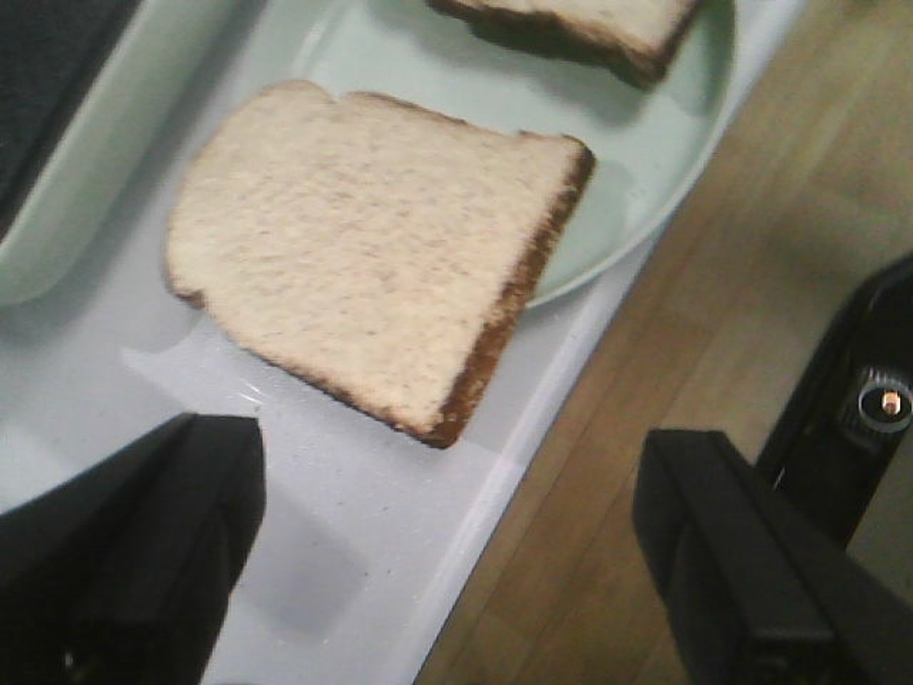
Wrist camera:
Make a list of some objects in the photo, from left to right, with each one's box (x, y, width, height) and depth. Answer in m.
- black plastic object: [0, 415, 265, 270], 0.075 m
- black plastic object: [0, 0, 140, 240], 0.270 m
- bread slice: [165, 81, 428, 366], 0.238 m
- light green plate: [235, 0, 500, 305], 0.235 m
- black plastic object: [633, 431, 280, 254], 0.074 m
- black plastic object: [758, 254, 155, 291], 0.846 m

